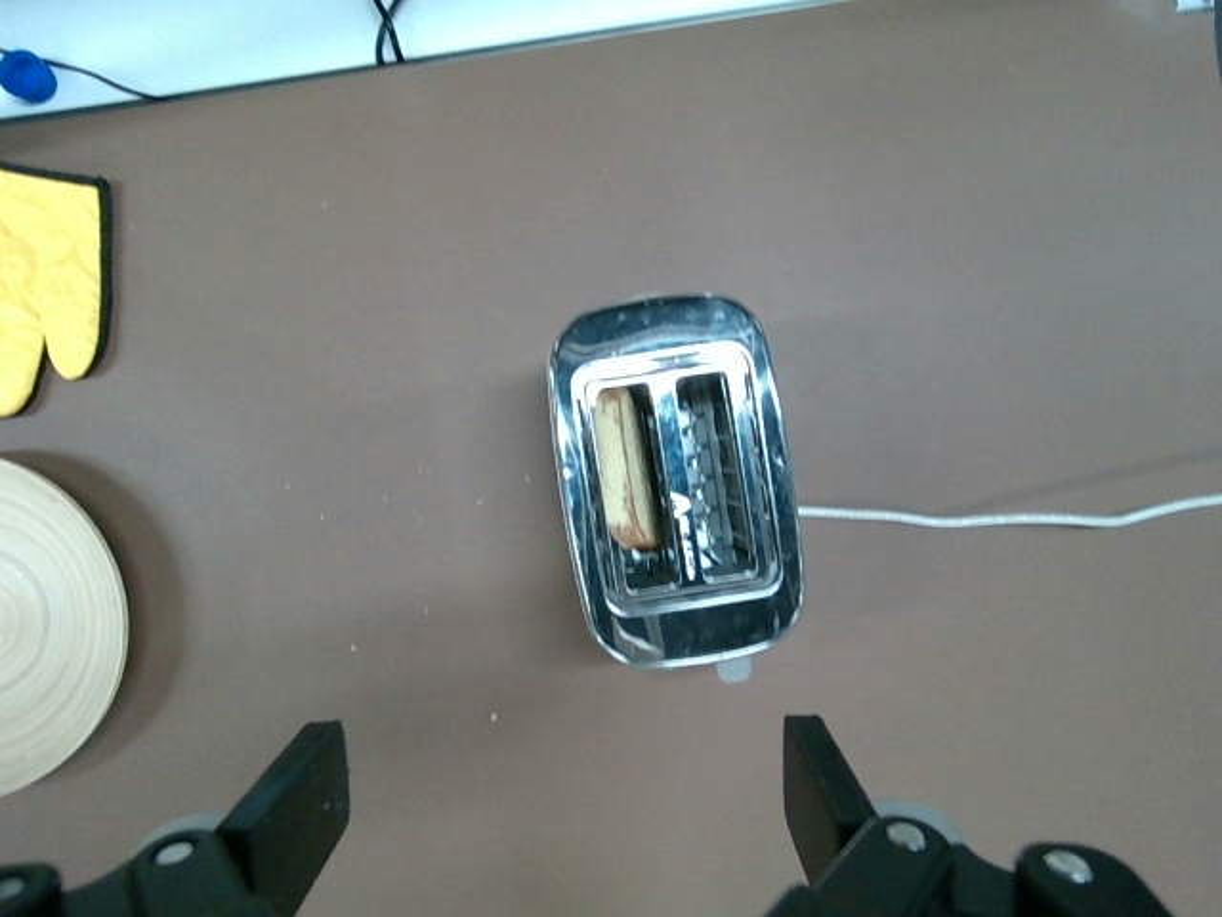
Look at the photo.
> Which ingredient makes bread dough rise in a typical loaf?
Yeast
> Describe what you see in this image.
A shiny metal toaster with a slice of bread in its left slot sits on a brown surface, with part of a yellow mitt and a round pale wooden-looking disc at the left and two dark gripper fingers at the bottom.
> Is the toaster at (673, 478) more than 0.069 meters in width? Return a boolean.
True
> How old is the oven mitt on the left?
Can't tell from the photo.
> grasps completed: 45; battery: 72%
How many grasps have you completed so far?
45 grasps
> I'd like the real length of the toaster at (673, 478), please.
Around 0.247 meters.
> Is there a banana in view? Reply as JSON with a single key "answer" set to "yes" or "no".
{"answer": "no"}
